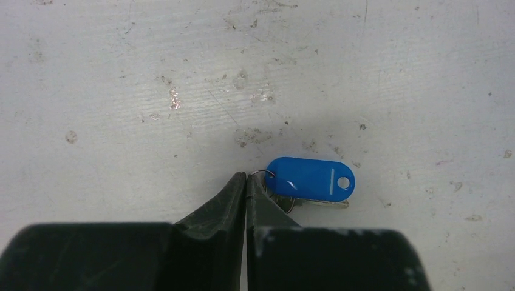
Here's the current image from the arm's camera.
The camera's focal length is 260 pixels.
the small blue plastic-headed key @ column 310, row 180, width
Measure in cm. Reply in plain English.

The span of the small blue plastic-headed key @ column 310, row 180 from edge to edge is 2.2 cm.

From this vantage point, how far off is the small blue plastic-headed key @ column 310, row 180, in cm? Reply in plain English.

Looking through the camera, the small blue plastic-headed key @ column 310, row 180 is about 14.5 cm away.

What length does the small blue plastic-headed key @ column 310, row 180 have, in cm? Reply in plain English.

At full length, the small blue plastic-headed key @ column 310, row 180 measures close to 5.2 cm.

